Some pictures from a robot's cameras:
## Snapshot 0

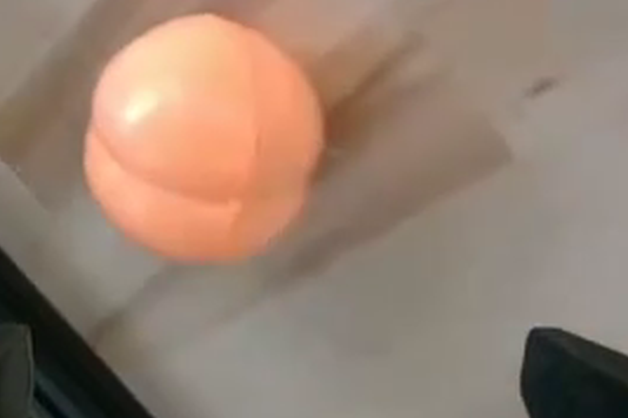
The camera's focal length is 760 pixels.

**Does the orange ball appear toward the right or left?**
left

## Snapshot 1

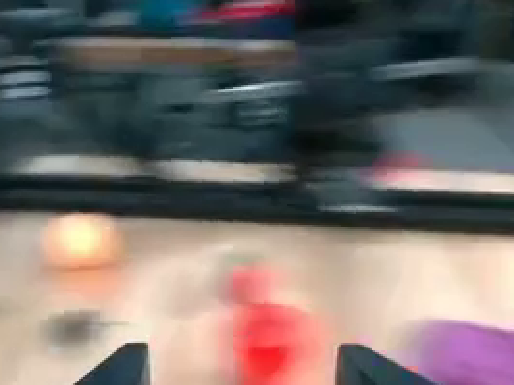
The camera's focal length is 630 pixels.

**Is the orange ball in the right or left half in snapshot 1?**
left

